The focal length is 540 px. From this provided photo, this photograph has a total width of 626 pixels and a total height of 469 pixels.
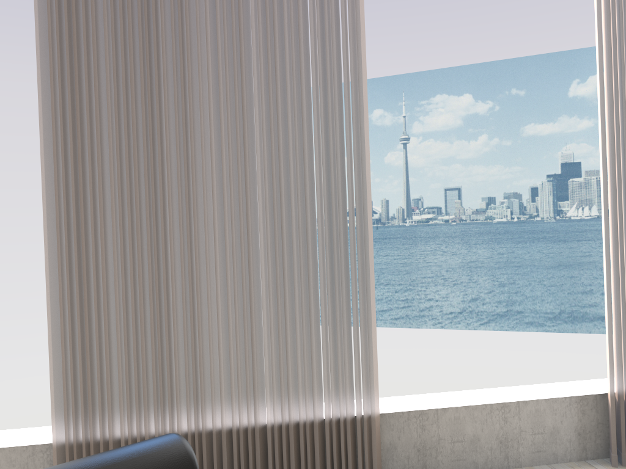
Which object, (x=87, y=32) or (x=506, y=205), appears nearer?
(x=87, y=32)

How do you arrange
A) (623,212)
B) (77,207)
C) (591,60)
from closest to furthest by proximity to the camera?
(77,207) → (623,212) → (591,60)

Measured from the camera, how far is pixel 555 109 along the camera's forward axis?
28.3 m

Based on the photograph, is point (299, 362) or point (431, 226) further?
point (431, 226)

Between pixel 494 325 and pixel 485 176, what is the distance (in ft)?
26.9

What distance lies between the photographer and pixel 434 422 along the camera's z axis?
2.07 metres

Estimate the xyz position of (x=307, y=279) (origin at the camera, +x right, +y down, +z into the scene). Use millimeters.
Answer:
(-21, 161, 1945)

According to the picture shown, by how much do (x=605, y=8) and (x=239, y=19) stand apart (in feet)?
4.63

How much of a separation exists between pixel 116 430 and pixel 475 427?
4.33ft

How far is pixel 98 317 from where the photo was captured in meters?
1.81

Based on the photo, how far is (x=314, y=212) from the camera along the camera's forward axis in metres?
1.96

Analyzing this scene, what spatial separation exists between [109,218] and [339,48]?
1.01 m

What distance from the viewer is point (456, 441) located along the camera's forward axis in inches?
81.9

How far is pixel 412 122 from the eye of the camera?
102 feet

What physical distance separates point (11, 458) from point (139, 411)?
47 cm

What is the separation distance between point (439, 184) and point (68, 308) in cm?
3003

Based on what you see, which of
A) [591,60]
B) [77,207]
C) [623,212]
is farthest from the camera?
[591,60]

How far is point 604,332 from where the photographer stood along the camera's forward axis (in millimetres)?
27702

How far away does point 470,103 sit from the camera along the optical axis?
29890 millimetres

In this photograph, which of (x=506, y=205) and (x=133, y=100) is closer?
(x=133, y=100)

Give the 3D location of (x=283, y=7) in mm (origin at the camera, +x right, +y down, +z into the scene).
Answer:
(-104, -800, 1904)

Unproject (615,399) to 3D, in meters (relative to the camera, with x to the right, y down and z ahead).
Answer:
(1.20, 0.66, 2.15)

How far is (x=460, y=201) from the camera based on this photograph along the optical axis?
99.1ft
